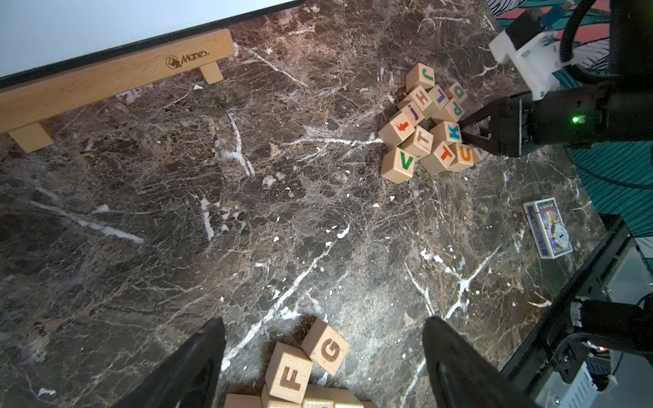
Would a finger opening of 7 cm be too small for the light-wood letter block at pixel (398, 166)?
no
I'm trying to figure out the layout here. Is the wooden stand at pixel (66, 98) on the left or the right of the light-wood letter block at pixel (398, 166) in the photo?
left
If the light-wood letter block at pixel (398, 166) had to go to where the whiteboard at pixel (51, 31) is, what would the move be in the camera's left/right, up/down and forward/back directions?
left: 27.6 cm, up: 6.8 cm and back: 13.0 cm
